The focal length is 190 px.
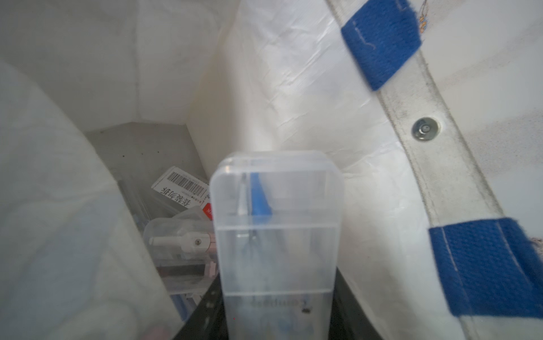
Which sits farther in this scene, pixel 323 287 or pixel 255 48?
pixel 255 48

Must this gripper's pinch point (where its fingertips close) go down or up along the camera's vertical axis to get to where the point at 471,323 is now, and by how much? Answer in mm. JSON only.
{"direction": "down", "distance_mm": 18}

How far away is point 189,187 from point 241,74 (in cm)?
13.8

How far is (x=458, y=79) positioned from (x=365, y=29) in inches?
10.47

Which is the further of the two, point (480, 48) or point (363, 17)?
point (480, 48)

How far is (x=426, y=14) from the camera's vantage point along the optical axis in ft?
0.940

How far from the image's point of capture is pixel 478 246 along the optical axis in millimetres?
88

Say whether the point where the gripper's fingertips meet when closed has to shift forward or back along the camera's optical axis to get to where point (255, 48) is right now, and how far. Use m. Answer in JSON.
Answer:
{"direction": "forward", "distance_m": 0.020}

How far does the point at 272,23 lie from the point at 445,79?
0.965 ft

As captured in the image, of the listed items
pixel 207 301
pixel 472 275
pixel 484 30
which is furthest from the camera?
pixel 484 30

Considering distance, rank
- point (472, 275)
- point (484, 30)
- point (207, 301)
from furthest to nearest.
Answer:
point (484, 30) > point (472, 275) > point (207, 301)

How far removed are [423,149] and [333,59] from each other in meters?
0.063

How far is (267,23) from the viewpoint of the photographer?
0.104 meters

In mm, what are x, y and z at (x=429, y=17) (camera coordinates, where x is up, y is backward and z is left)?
(205, -284, -228)

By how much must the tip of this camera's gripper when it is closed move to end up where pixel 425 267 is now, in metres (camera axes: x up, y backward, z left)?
(0.000, -0.006, -0.079)

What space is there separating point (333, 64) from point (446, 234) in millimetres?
99

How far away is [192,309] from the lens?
0.138 meters

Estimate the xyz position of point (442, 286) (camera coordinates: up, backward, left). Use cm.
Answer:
(-5.7, -9.6, -8.4)

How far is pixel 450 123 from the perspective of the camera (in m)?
0.095

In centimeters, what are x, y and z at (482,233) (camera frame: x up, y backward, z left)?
(-2.8, -8.6, -9.3)

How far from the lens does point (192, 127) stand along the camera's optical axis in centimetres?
21.5

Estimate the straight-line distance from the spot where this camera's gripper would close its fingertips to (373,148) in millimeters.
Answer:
81

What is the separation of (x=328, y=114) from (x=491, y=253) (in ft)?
0.308

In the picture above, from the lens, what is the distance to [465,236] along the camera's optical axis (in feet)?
0.299

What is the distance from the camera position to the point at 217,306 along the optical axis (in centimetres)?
6.8

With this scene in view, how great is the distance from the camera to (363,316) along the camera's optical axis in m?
0.063
